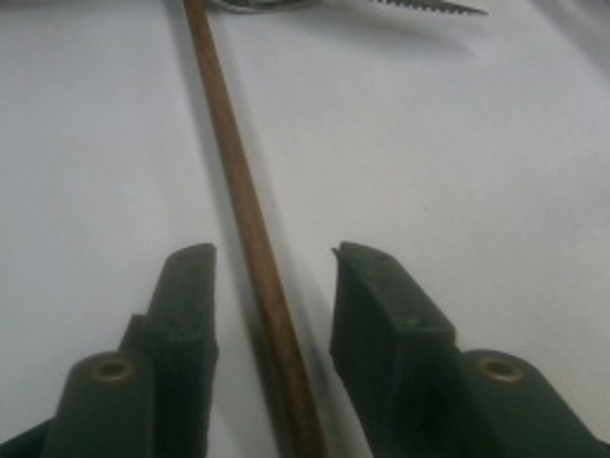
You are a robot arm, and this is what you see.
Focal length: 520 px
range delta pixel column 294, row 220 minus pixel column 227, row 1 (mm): -36
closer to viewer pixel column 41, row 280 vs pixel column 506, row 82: pixel column 41, row 280
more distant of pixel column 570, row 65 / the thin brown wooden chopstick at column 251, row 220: pixel column 570, row 65
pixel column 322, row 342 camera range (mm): 113
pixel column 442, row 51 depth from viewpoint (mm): 163
